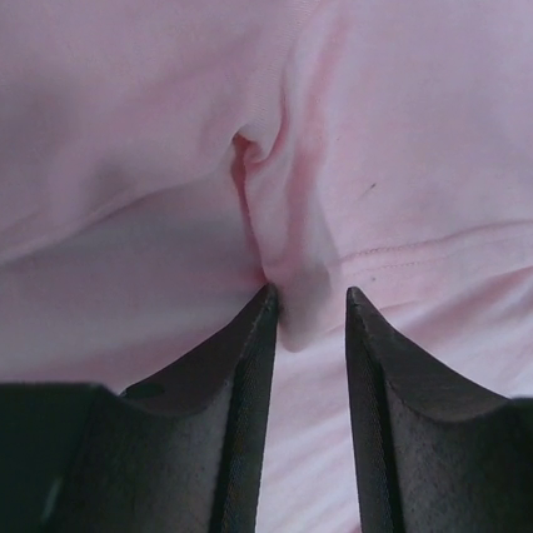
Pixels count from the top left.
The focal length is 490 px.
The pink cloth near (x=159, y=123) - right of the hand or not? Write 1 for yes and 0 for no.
0
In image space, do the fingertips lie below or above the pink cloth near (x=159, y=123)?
below
